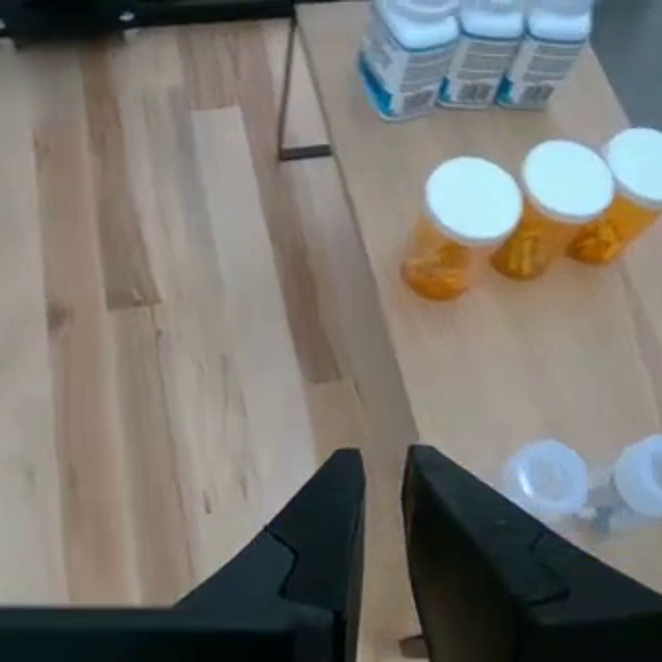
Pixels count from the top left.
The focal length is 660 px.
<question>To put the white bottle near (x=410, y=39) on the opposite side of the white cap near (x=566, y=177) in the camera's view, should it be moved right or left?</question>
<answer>right</answer>
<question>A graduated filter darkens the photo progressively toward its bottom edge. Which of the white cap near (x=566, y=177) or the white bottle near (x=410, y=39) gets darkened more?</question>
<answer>the white cap</answer>
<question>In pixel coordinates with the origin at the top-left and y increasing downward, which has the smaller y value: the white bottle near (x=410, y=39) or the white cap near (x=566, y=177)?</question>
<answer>the white bottle</answer>
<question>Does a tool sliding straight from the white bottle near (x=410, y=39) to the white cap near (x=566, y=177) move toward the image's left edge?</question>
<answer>no</answer>
